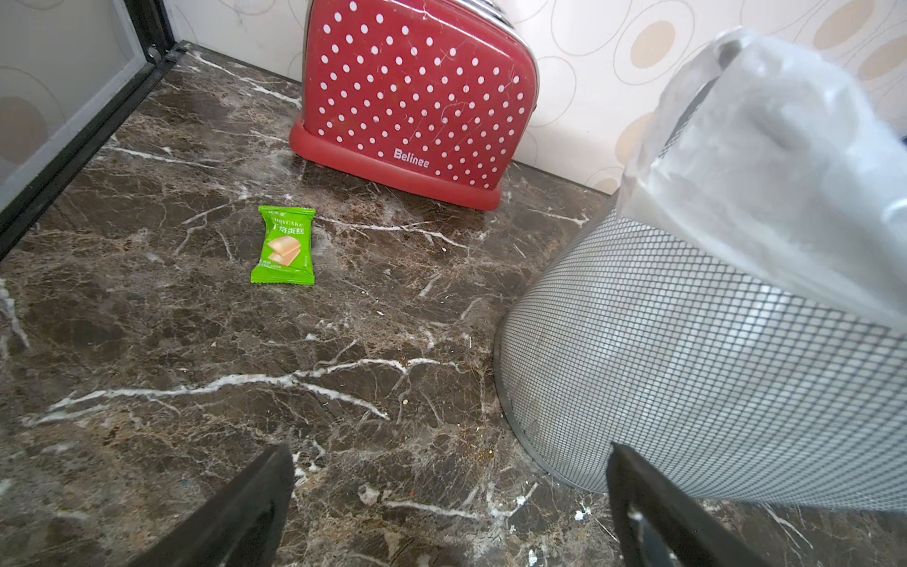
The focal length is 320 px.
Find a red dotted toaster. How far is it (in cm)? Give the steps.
Pixel: (417, 108)
Opposite edges: (303, 60), (530, 117)
Apparent size = sqrt((530 - 303)^2 + (117 - 60)^2) = 234 px
True size ≈ 24.5 cm
Depth = focal length * true size / apparent size = 320 * 24.5 / 234 = 33.5 cm
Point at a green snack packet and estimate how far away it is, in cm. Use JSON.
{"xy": [284, 245], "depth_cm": 31.3}
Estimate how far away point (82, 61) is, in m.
0.36
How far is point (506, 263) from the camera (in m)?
0.43
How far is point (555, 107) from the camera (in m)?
0.54
